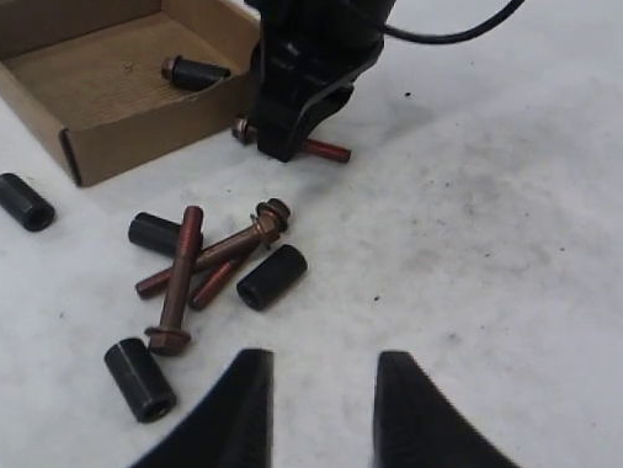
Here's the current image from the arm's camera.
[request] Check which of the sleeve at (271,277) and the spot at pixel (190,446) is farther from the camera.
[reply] The sleeve at (271,277).
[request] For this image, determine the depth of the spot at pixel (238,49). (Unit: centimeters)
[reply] 42.5 centimeters.
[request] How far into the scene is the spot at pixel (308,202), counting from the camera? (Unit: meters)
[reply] 0.343 meters.
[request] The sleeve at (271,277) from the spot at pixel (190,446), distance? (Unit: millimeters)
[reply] 208 millimeters.
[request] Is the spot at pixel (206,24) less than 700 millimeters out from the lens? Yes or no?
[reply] Yes.
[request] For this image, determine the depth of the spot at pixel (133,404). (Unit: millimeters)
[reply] 242 millimeters.
